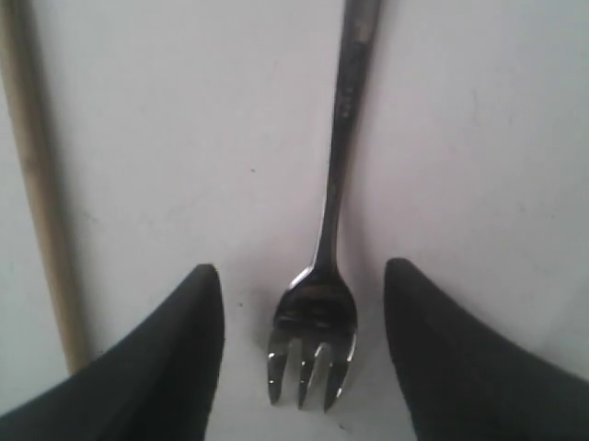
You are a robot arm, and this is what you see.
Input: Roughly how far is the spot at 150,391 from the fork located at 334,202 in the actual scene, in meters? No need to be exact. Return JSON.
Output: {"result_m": 0.07}
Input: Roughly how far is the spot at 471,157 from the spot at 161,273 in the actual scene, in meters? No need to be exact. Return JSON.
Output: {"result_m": 0.10}
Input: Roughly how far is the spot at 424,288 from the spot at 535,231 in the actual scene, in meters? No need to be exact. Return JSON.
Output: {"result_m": 0.05}
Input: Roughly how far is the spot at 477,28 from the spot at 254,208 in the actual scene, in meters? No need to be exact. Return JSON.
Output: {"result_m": 0.08}
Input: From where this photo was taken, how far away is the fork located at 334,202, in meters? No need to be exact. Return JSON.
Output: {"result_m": 0.13}
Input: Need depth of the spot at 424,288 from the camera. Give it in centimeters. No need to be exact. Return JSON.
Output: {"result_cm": 11}
